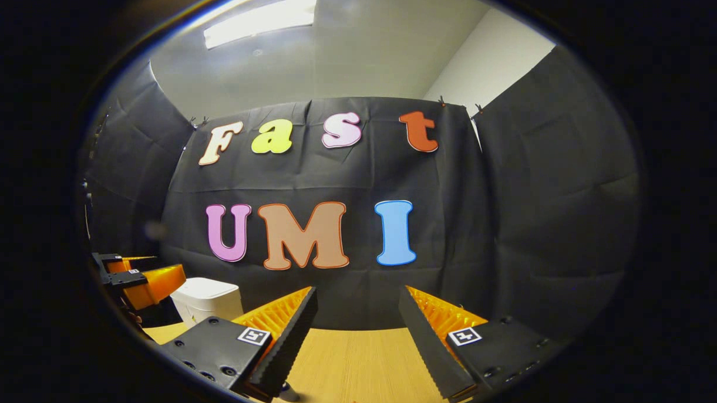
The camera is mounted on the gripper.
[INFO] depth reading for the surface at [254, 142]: 94 centimeters.
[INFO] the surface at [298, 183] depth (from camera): 84 centimeters.
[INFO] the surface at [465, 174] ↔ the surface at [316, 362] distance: 114 centimeters.
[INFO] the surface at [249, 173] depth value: 86 centimeters.
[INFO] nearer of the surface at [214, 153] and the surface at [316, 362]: The surface at [316, 362].
